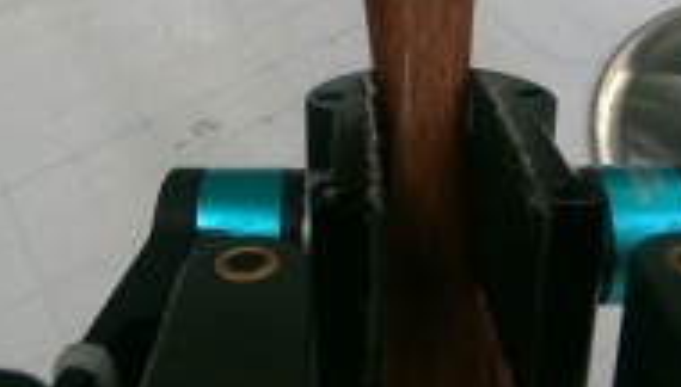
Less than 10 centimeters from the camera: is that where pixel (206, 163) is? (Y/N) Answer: N
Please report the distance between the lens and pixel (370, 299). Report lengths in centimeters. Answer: The camera is 7.6 centimeters from pixel (370, 299).
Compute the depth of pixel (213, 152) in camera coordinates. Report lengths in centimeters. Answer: That's 24.9 centimeters.
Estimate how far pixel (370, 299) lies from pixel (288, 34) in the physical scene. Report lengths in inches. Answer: I get 8.3 inches.
